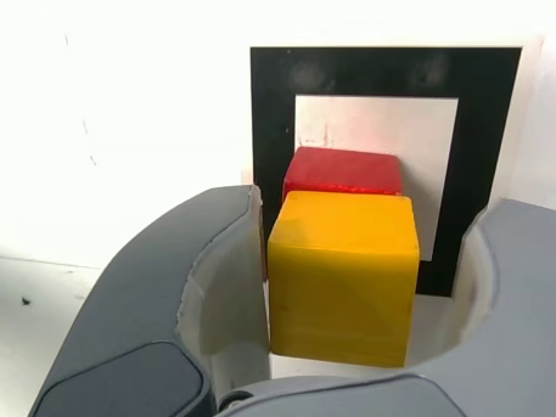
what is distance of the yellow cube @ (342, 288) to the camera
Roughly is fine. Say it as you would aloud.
twelve centimetres
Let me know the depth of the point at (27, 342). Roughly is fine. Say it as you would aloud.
twenty-eight centimetres
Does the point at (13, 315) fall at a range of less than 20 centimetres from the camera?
no
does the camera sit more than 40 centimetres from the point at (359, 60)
no
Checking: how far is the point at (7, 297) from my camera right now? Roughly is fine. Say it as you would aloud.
twenty-seven centimetres
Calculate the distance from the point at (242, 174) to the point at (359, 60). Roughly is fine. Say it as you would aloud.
seven centimetres
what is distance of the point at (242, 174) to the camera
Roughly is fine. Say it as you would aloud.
twenty-one centimetres
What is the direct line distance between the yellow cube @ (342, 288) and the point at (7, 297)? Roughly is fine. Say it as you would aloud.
twenty-three centimetres
